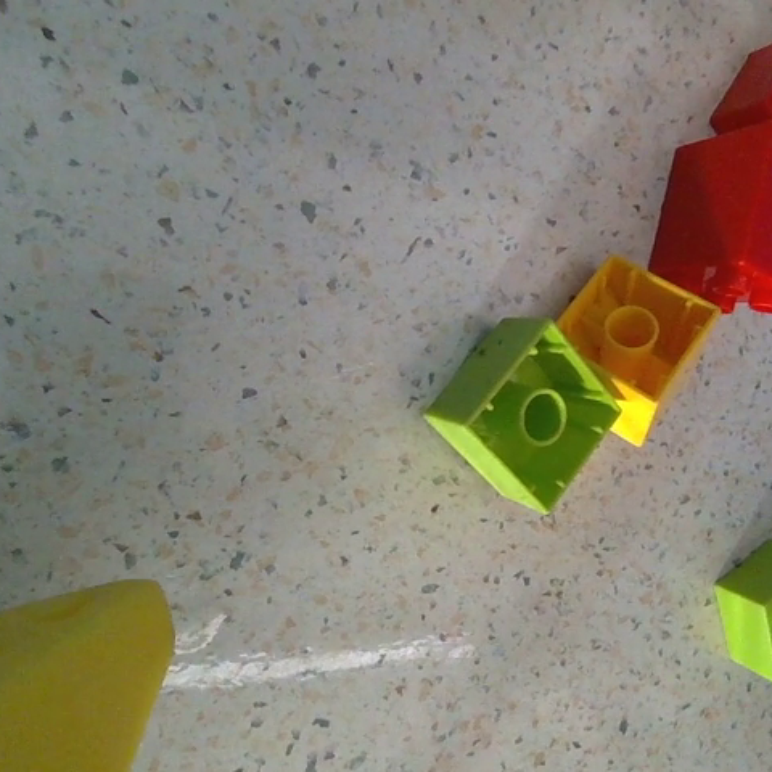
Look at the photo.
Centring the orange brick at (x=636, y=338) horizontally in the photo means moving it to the left.
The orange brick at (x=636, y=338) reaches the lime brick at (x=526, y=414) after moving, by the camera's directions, 3 centimetres to the left, 2 centimetres down and 1 centimetre back.
